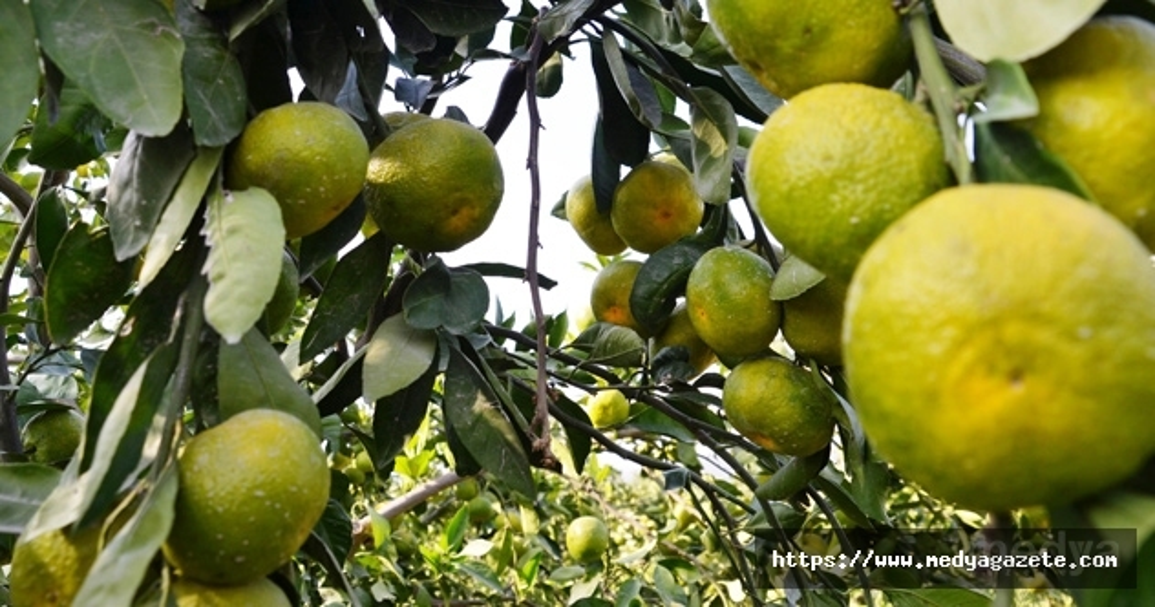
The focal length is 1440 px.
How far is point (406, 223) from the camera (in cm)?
69.7
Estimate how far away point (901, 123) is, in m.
0.44
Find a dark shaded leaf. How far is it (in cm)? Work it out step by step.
Pixel: (137, 339)
Endpoints: (81, 468), (189, 247)
Size in pixels = √((189 - 81)² + (468 - 247)²) = 246 px
Physical size ≈ 9.6 cm
Depth = focal length × physical size / size in pixels = 1440 × 9.6 / 246 = 56.2 cm
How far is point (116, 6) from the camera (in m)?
0.56
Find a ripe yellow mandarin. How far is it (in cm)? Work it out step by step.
Pixel: (843, 170)
Endpoints: (766, 223), (929, 114)
Size in pixels = √((929 - 766)² + (223 - 114)²) = 196 px
Physical size ≈ 6.0 cm
Depth = focal length × physical size / size in pixels = 1440 × 6.0 / 196 = 44.1 cm
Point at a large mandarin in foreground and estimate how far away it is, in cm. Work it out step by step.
Pixel: (245, 498)
Endpoints: (192, 578), (298, 419)
Size in pixels = √((298 - 192)² + (578 - 419)²) = 191 px
Physical size ≈ 6.4 cm
Depth = focal length × physical size / size in pixels = 1440 × 6.4 / 191 = 48.3 cm
